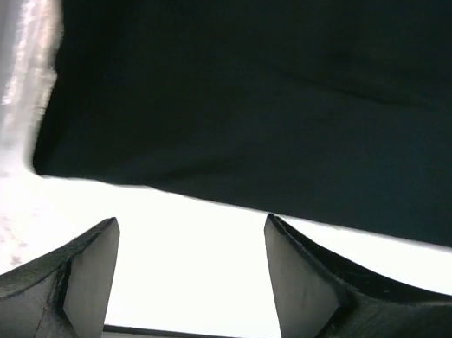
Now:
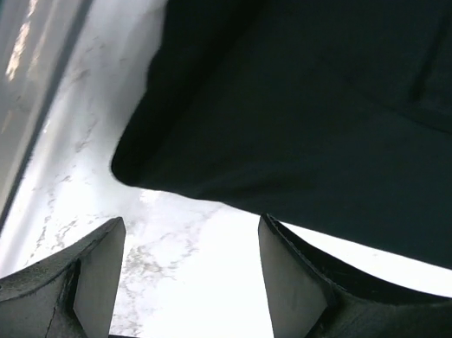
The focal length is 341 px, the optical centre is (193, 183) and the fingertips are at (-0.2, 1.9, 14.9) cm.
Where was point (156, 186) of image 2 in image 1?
[78, 174]
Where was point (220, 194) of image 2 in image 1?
[148, 178]
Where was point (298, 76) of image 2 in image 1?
[200, 58]
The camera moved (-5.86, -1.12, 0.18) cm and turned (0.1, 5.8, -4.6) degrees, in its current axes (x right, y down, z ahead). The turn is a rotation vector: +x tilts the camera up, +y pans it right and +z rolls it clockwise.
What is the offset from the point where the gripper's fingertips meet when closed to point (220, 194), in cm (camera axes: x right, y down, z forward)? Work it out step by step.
Match in image 1: (148, 178)
Lens distortion: small
With the camera's turn undone = (148, 178) rotated by (-0.1, -5.8, 4.6) degrees = (113, 173)
Shift in x = 113 - 220 = -107 px
Pixels from centre = 113 - 193 = -80 px
Depth = (focal length × move right - pixels from centre × move ahead) / shift = (341 × (-5.86) - (-80) × 0.18) / (-107) = (-1998.26 - (-14.4)) / (-107) = -1983.86 / (-107) = 18.5 cm
Right of the camera = (x - centre x) × depth / focal length = (220 - 193) × 18.5 / 341 = 1.5 cm
Down from the camera = (y - centre y) × depth / focal length = (194 - 183) × 18.5 / 341 = 0.6 cm
From the fingertips = (right, down, depth) - fingertips = (1.5, 0.6, 18.5) - (-0.2, 1.9, 14.9) = (1.7, -1.3, 3.6) cm
Would the fingertips close on that exact spot? no
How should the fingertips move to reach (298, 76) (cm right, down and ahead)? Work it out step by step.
Match in image 1: (200, 58)
Lens distortion: small
With the camera's turn undone = (200, 58) rotated by (-0.1, -5.8, 4.6) degrees = (175, 58)
Shift in x = 175 - 298 = -123 px
Pixels from centre = 175 - 193 = -18 px
Depth = (focal length × move right - pixels from centre × move ahead) / shift = (341 × (-5.86) - (-18) × 0.18) / (-123) = (-1998.26 - (-3.24)) / (-123) = -1995.02 / (-123) = 16.2 cm
Right of the camera = (x - centre x) × depth / focal length = (298 - 193) × 16.2 / 341 = 5.0 cm
Down from the camera = (y - centre y) × depth / focal length = (76 - 183) × 16.2 / 341 = -5.1 cm
From the fingertips = (right, down, depth) - fingertips = (5.0, -5.1, 16.2) - (-0.2, 1.9, 14.9) = (5.2, -7.0, 1.3) cm
Would the fingertips close on that exact spot? no
